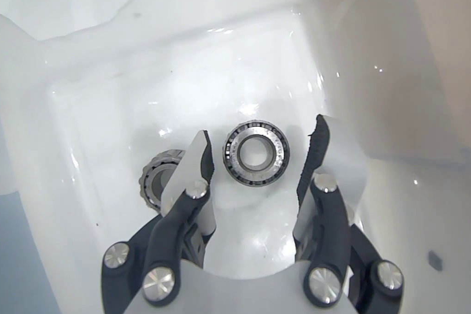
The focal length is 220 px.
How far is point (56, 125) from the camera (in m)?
0.134
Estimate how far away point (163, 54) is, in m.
0.137
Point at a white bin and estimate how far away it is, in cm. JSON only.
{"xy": [470, 37], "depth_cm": 5.5}
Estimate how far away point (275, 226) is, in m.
0.143
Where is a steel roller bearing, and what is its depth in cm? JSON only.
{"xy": [256, 157], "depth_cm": 13.9}
